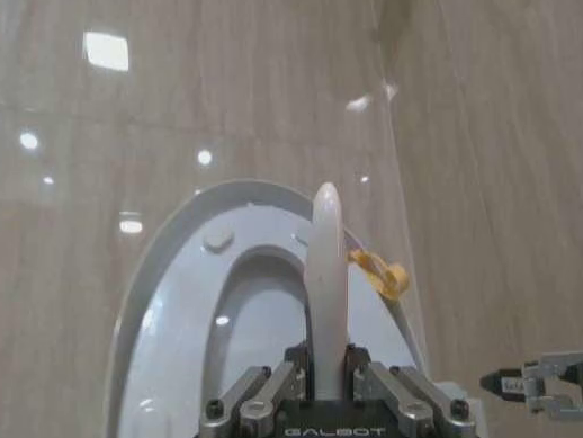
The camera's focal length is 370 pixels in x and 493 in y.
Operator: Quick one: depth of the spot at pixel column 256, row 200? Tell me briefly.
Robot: 23.4 inches.
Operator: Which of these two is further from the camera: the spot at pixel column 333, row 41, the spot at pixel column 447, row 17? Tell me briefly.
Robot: The spot at pixel column 333, row 41 sits farther back.
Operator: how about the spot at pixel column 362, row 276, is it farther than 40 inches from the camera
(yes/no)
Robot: no
